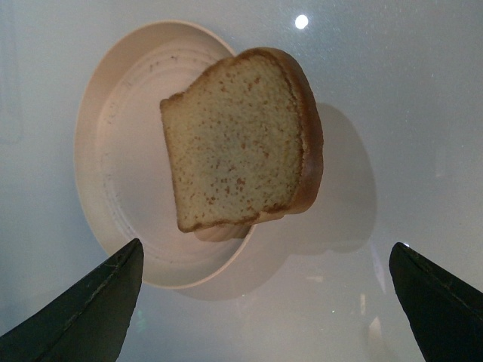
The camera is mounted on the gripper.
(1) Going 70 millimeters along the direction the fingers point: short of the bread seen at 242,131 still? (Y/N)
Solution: Y.
